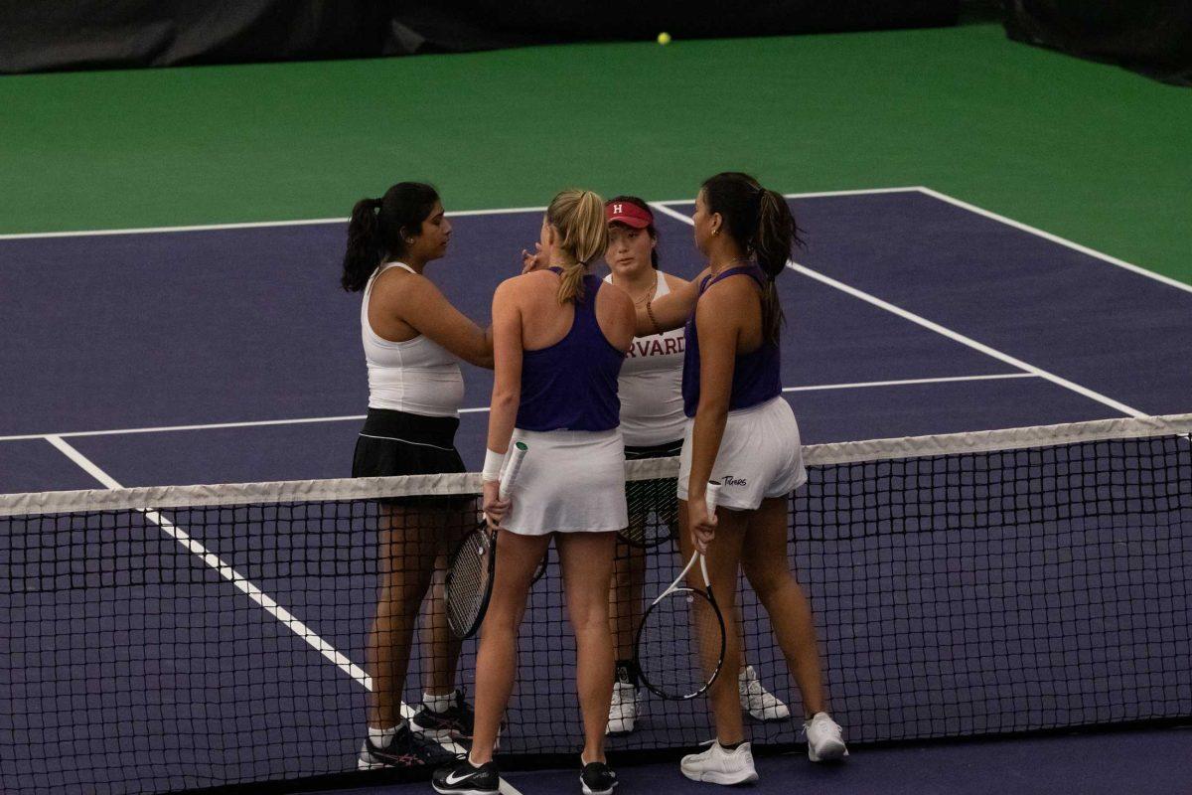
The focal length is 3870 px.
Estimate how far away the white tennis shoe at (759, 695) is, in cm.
1444.5
